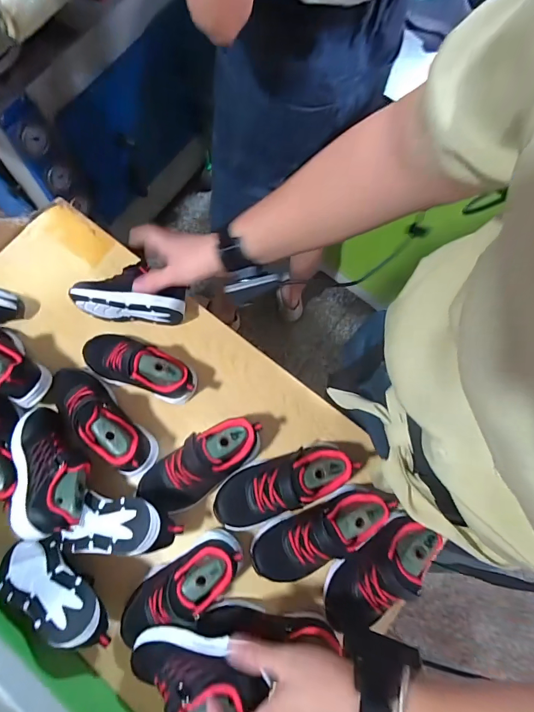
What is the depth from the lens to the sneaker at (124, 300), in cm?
56.7
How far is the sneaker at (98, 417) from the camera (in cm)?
52.3
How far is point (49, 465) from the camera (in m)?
0.46
